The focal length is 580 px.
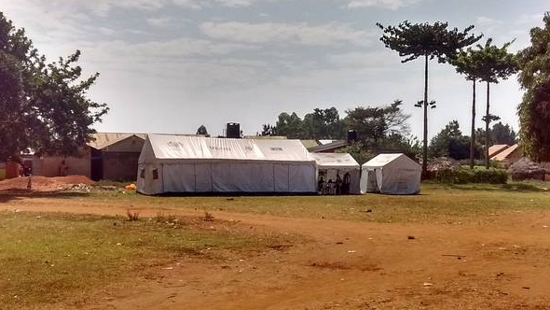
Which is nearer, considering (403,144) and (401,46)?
(401,46)

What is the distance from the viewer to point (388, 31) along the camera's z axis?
48662mm

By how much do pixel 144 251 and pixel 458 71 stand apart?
46448 millimetres

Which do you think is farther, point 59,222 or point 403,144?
point 403,144

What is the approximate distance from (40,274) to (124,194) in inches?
940

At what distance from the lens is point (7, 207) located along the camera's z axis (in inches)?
903

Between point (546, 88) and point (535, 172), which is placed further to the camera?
point (535, 172)

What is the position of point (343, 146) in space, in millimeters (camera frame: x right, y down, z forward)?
(6700, -858, 56974)

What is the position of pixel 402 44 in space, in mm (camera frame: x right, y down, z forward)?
(10552, -9144, 48535)

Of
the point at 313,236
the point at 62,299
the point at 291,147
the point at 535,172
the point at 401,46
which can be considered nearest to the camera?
the point at 62,299

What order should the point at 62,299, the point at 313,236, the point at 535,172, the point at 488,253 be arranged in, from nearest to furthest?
the point at 62,299 < the point at 488,253 < the point at 313,236 < the point at 535,172

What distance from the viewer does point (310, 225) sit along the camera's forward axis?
716 inches

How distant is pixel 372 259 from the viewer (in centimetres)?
1222

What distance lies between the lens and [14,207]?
22.9 metres

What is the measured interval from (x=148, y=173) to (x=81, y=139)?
7415 millimetres

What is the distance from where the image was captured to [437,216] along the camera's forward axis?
70.3 feet

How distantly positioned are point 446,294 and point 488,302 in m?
0.72

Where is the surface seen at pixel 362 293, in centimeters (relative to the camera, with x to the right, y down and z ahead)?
(135, 215, 896)

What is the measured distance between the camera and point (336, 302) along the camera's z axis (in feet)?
27.4

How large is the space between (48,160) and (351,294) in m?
54.1

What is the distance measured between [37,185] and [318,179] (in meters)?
19.7

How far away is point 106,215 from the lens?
19.7 m

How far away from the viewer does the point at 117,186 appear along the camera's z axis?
40.5 m
